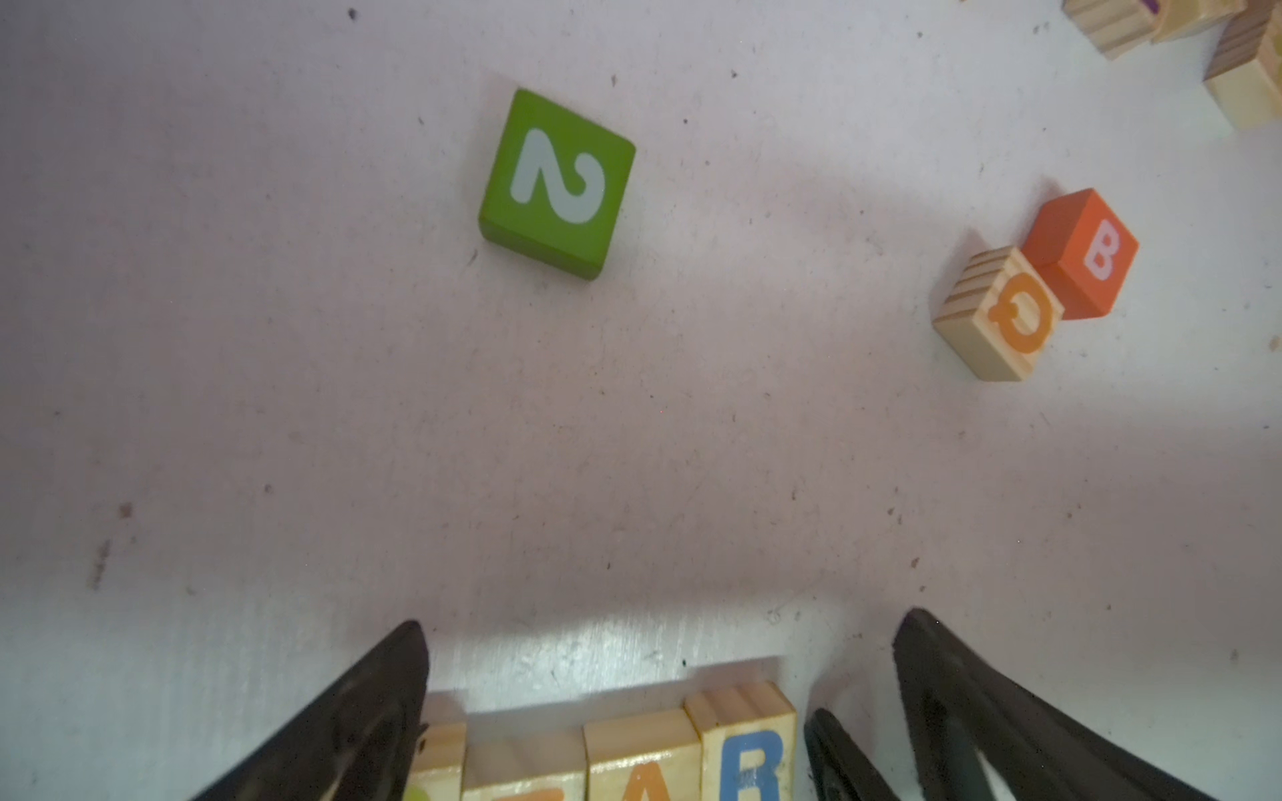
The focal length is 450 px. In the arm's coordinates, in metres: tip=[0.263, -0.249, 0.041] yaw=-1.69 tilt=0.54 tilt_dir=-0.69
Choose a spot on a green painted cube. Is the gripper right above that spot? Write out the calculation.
Green painted cube: pixel (549, 218)
Where the gripper would land: (608, 587)
Gap right in the image ≈ -0.017 m
Gap up in the image ≈ 0.089 m
Image right, in the arm's axes = (cos(yaw), sin(yaw)) = (cos(-1.69), sin(-1.69)) = (-0.119, -0.993)
Image up, in the arm's axes = (-sin(yaw), cos(yaw)) = (0.993, -0.119)
Move = gap right × image right + gap up × image up = -0.017 × (-0.119, -0.993) + 0.089 × (0.993, -0.119) = (0.090, 0.006) m
New position = tip + move = (0.263, -0.249) + (0.090, 0.006) = (0.353, -0.243) m
Length of the move = √(0.090² + 0.006²) = 0.090 m
Lined up (within 0.02 m)? 0.090 ≥ 0.02, so no
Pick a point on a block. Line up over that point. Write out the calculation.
Block: pixel (999, 312)
Where the gripper would land: (608, 587)
Gap right in the image ≈ 0.121 m
Gap up in the image ≈ 0.073 m
Image right, in the arm's axes = (cos(yaw), sin(yaw)) = (cos(-1.69), sin(-1.69)) = (-0.119, -0.993)
Image up, in the arm's axes = (-sin(yaw), cos(yaw)) = (0.993, -0.119)
Move = gap right × image right + gap up × image up = 0.121 × (-0.119, -0.993) + 0.073 × (0.993, -0.119) = (0.058, -0.129) m
New position = tip + move = (0.263, -0.249) + (0.058, -0.129) = (0.321, -0.378) m
Length of the move = √(0.058² + (-0.129)²) = 0.141 m
Lined up before the move (within 0.02 m)? 0.141 ≥ 0.02, so no
